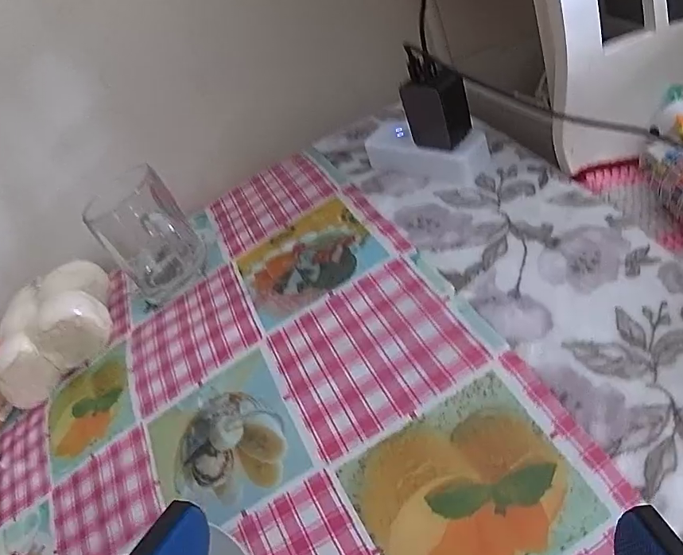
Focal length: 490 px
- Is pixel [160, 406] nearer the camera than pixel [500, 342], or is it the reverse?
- Pixel [500, 342].
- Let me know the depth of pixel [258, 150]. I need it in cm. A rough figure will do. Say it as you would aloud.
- Fifty-nine centimetres.
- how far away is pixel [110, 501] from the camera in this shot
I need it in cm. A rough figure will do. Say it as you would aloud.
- Thirty-two centimetres.
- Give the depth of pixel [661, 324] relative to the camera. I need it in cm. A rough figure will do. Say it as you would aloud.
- Twenty-six centimetres.
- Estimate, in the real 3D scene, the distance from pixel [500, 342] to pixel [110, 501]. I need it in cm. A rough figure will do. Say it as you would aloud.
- Thirty-one centimetres.
